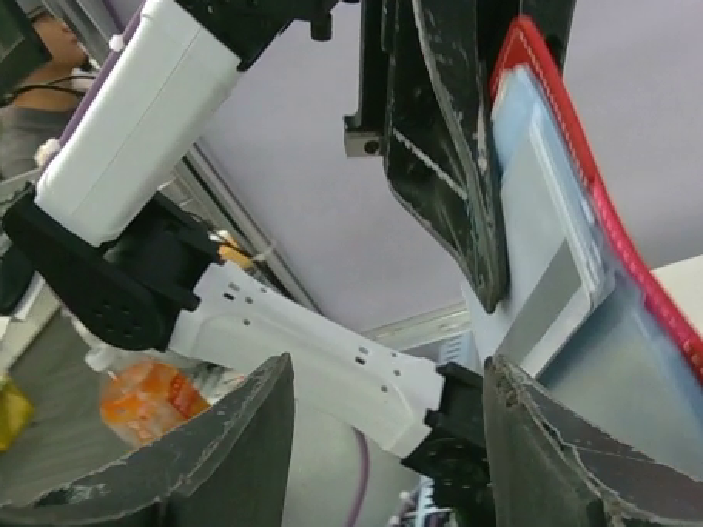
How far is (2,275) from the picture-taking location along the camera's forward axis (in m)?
0.590

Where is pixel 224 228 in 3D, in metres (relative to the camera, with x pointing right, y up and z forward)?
(-0.152, 0.041, 0.821)

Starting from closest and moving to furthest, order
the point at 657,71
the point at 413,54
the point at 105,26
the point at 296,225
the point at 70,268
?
the point at 413,54 → the point at 70,268 → the point at 657,71 → the point at 105,26 → the point at 296,225

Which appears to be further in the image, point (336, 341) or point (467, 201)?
point (336, 341)

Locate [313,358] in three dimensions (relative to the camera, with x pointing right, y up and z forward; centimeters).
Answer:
(-2.6, -6.8, 47.6)

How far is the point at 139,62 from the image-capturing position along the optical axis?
35.3cm

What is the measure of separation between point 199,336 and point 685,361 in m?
0.372

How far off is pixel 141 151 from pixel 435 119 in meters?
0.218

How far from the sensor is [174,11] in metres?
0.328

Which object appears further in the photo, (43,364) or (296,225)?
(43,364)

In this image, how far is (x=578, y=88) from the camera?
0.646 m

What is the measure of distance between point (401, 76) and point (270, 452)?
15.2cm

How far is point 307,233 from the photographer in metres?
0.825

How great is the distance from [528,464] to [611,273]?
72 mm

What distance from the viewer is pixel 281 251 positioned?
33.50 inches

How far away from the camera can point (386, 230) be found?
795 mm

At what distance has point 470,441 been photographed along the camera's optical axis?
46.8cm

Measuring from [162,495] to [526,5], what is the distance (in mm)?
183

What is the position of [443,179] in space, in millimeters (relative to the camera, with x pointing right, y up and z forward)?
(33, 29, 233)

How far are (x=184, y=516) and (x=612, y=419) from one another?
134 mm

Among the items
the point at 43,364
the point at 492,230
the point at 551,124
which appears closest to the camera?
the point at 551,124

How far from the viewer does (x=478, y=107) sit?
0.667 ft

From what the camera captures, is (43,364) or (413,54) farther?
(43,364)
